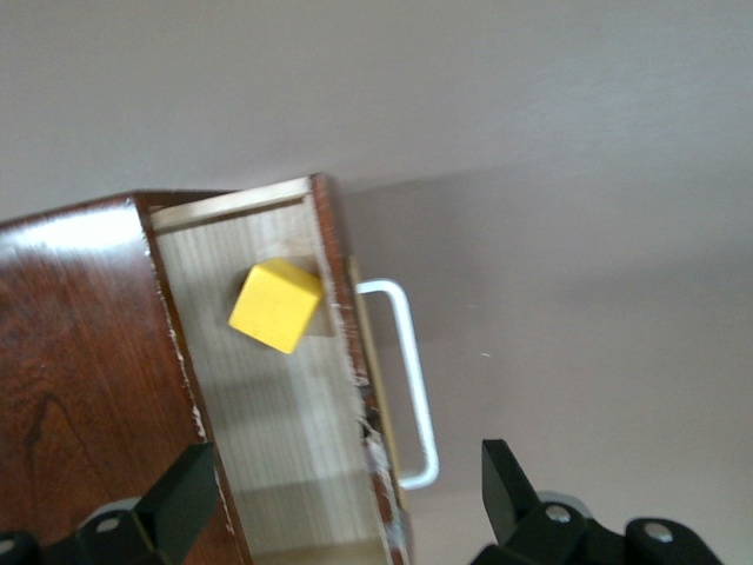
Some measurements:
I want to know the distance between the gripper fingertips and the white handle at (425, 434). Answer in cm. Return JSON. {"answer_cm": 36.6}
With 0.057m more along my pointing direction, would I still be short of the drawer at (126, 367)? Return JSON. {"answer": true}
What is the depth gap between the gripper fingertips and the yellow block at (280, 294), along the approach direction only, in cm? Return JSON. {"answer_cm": 14.4}
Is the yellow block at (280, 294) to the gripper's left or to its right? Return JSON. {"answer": "left"}
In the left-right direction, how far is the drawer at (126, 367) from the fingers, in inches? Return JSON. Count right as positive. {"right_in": -6.0}
